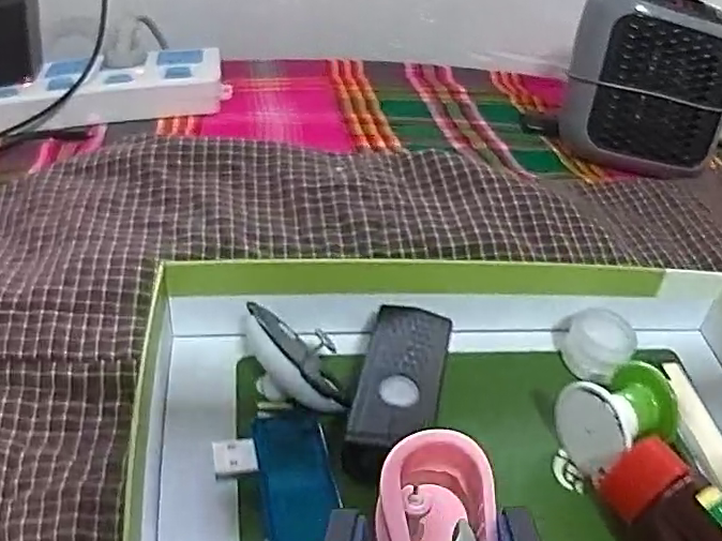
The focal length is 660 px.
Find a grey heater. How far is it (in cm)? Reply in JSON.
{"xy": [652, 80], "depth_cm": 38.4}
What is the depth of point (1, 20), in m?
0.325
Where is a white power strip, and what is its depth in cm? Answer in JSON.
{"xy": [49, 88], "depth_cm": 35.9}
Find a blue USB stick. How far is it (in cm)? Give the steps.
Pixel: (290, 487)
Endpoints: (260, 498), (337, 489)
Apparent span = √((337 - 260)² + (498 - 489)²) = 78 px
Actual span ≈ 2.2 cm
Depth = focal length · actual span / apparent span = 660 · 2.2 / 78 = 18.6 cm
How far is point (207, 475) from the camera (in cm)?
19.6
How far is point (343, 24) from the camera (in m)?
0.525
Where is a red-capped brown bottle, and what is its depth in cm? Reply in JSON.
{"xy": [685, 525], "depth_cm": 18.1}
